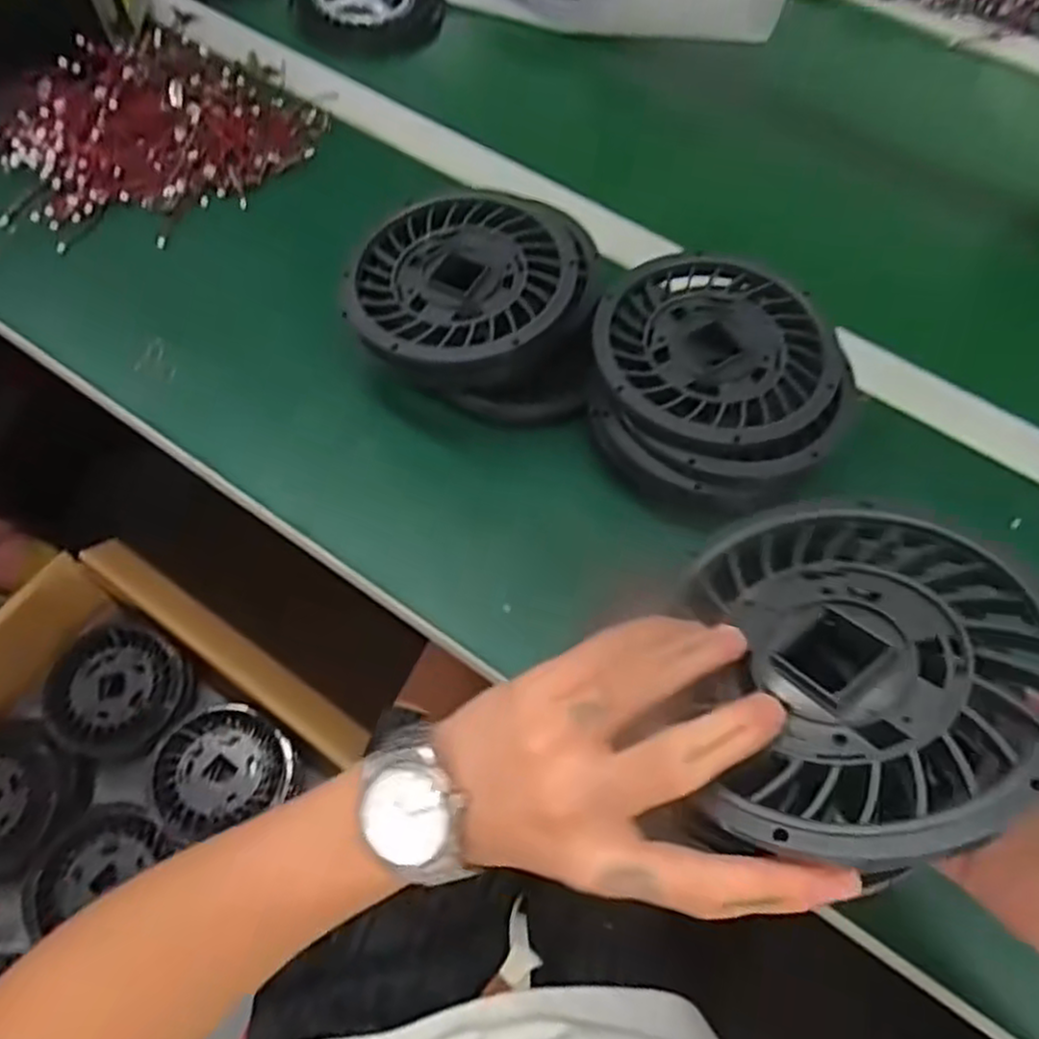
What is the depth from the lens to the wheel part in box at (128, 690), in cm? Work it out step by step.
Edge pixels: (167, 638), (63, 746)
Real span across the view: about 15.5 cm
Apparent span = sqrt((167 - 63)^2 + (746 - 638)^2) = 150 px
Focal length: about 730 px
Distance = focal length * real span / apparent span = 730 * 15.5 / 150 = 75.4 cm
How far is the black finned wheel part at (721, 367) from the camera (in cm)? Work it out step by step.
Edge pixels: (593, 355), (843, 357)
Real span across the view: about 14.1 cm
Apparent span = sqrt((843 - 593)^2 + (357 - 355)^2) = 250 px
Distance = focal length * real span / apparent span = 730 * 14.1 / 250 = 41.2 cm
